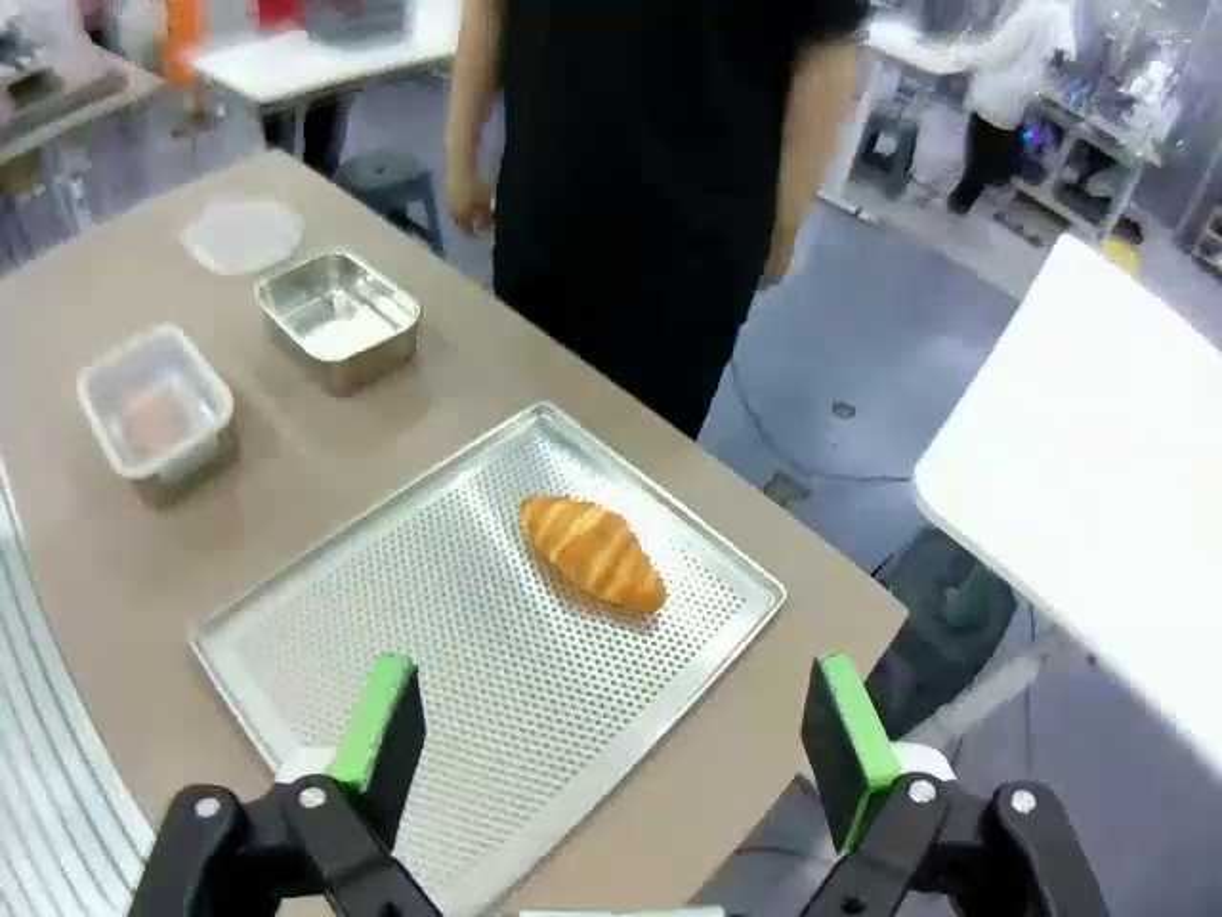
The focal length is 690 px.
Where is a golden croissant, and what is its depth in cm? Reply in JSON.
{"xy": [583, 539], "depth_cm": 54.0}
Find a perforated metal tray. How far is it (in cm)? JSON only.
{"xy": [548, 692], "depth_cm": 50.2}
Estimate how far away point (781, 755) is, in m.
0.496
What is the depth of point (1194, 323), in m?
3.562
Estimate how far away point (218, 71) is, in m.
1.297
